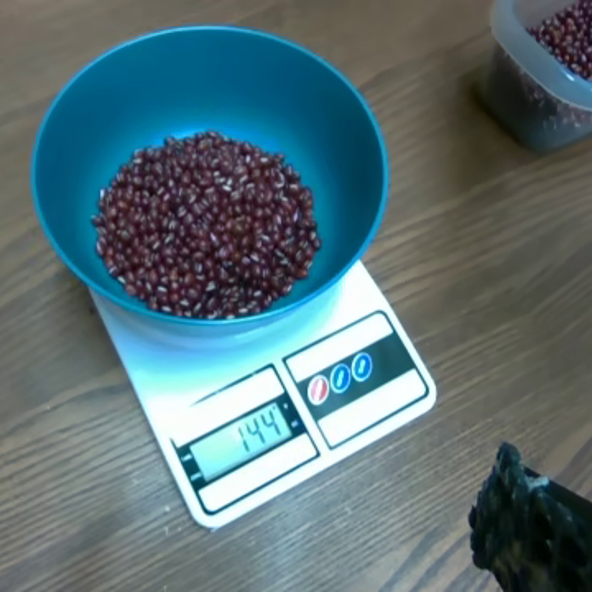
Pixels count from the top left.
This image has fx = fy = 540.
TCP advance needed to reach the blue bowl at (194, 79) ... 25cm.
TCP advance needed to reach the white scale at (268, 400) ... 16cm.
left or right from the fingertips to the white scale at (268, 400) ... Right.
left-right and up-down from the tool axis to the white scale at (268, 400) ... Right 2cm, down 10cm.
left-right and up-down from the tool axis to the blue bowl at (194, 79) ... Left 2cm, up 5cm.
